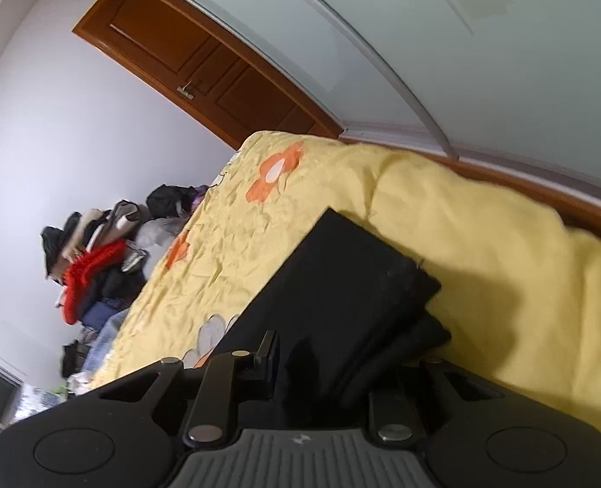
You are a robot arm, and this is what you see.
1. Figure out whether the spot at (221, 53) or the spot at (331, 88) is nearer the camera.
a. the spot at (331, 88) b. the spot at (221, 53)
a
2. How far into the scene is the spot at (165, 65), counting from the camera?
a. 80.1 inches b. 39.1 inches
a
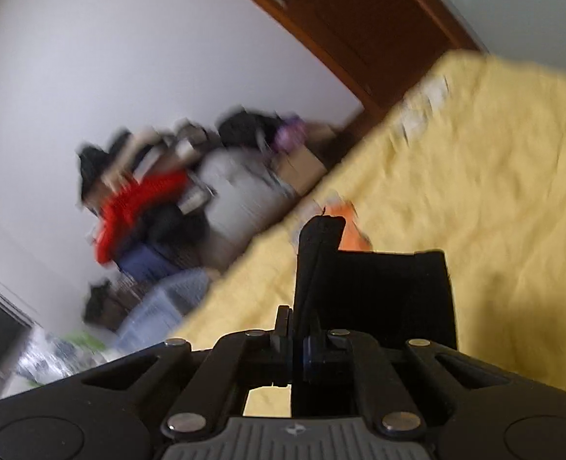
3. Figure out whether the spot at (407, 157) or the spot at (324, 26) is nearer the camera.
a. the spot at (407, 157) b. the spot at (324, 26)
a
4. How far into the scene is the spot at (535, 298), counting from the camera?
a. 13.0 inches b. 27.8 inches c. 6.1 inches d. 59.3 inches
c
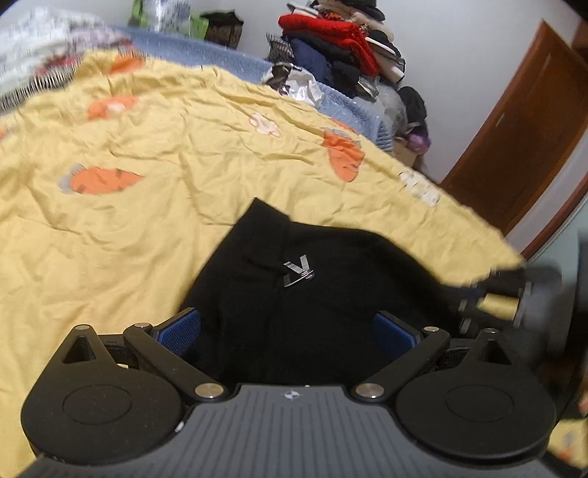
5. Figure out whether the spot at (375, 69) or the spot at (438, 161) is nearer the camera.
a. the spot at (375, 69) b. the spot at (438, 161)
a
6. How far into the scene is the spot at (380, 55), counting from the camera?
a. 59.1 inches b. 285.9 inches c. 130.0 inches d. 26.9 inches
a
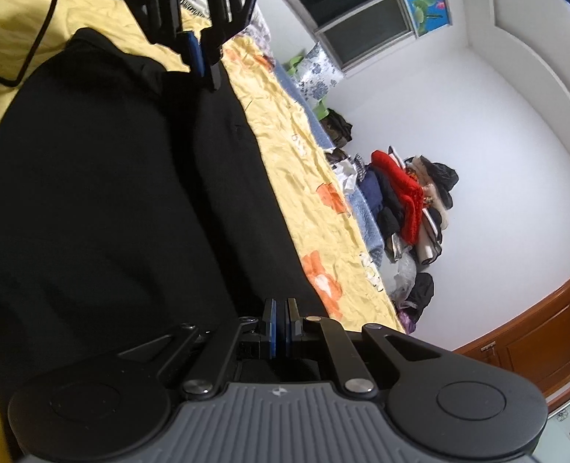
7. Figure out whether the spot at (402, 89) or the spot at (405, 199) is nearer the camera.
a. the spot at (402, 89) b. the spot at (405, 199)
b
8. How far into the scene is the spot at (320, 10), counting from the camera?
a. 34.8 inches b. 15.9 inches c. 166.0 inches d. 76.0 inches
d
